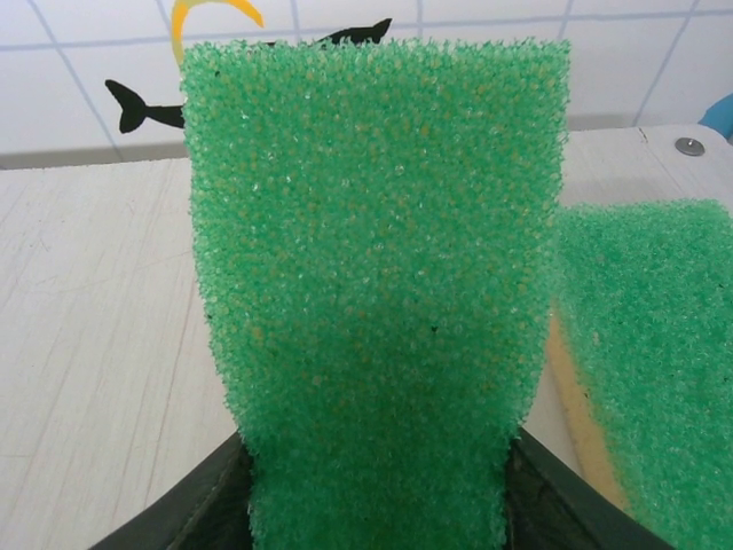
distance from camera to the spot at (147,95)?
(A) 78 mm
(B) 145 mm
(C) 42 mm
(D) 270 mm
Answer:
D
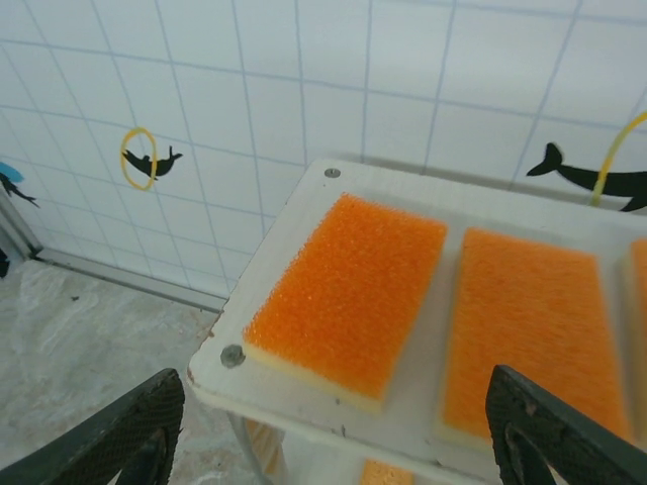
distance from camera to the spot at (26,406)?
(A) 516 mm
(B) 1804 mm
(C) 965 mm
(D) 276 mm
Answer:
A
